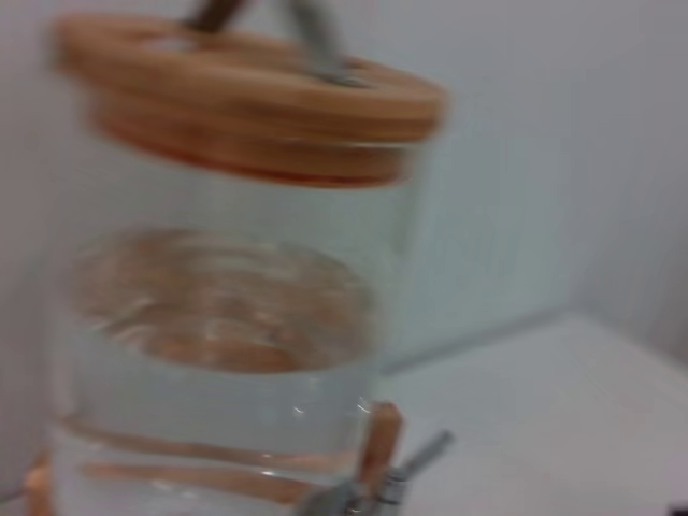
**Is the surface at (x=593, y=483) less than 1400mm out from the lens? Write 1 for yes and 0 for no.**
1

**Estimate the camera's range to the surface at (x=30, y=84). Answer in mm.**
roughly 320mm

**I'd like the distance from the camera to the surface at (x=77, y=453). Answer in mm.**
roughly 315mm

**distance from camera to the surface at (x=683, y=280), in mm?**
roughly 1072mm

